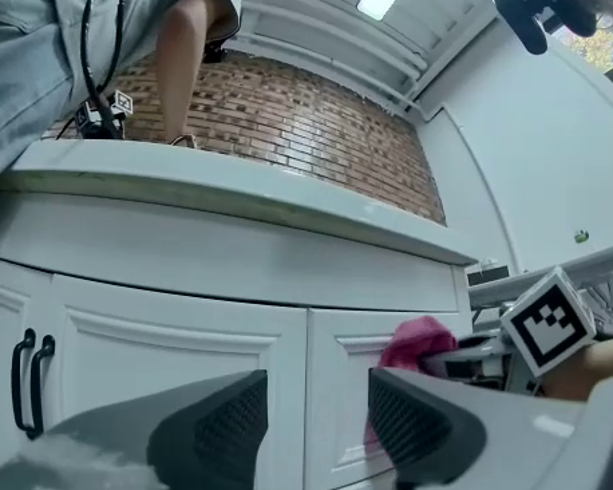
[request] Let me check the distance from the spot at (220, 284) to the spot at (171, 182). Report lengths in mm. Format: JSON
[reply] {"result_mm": 111}
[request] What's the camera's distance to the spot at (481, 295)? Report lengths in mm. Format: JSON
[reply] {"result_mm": 507}
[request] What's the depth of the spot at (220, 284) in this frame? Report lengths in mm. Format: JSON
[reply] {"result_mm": 193}
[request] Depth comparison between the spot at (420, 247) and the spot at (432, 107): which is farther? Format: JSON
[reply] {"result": "spot at (432, 107)"}
